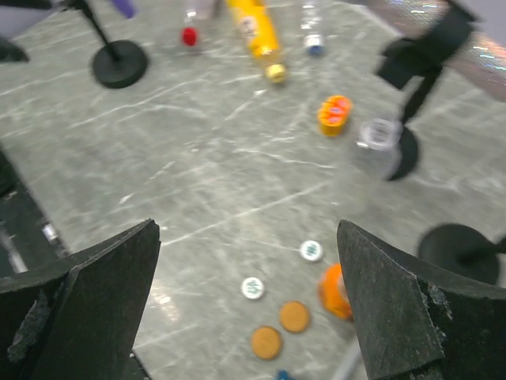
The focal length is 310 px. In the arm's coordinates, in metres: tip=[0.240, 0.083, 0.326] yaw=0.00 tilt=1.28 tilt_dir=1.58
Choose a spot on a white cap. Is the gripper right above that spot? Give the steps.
White cap: pixel (251, 288)
Where the gripper would land: (270, 290)
Error right in the image ≈ -0.026 m
Error up in the image ≈ 0.002 m
Image right, in the arm's axes = (cos(yaw), sin(yaw)) = (cos(0.00), sin(0.00)) = (1.000, 0.000)
Image up, in the arm's axes = (-sin(yaw), cos(yaw)) = (0.000, 1.000)
Move = error right * image right + error up * image up = -0.026 * (1.000, 0.000) + 0.002 * (0.000, 1.000) = (-0.026, 0.002) m
Target = tip + move = (0.240, 0.083) + (-0.026, 0.002) = (0.214, 0.085) m
Distance to move = sqrt((-0.026)^2 + 0.002^2) = 0.026 m
Lined up (within 0.02 m)? 0.026 >= 0.02, so no
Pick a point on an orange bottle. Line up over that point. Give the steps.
Orange bottle: pixel (333, 293)
Where the gripper would land: (270, 290)
Error right in the image ≈ 0.075 m
Error up in the image ≈ -0.011 m
Image right, in the arm's axes = (cos(yaw), sin(yaw)) = (cos(0.00), sin(0.00)) = (1.000, 0.000)
Image up, in the arm's axes = (-sin(yaw), cos(yaw)) = (0.000, 1.000)
Move = error right * image right + error up * image up = 0.075 * (1.000, 0.000) + (-0.011) * (0.000, 1.000) = (0.075, -0.011) m
Target = tip + move = (0.240, 0.083) + (0.075, -0.011) = (0.315, 0.072) m
Distance to move = sqrt(0.075^2 + (-0.011)^2) = 0.076 m
Lined up to begin with (within 0.02 m)? 0.076 >= 0.02, so no
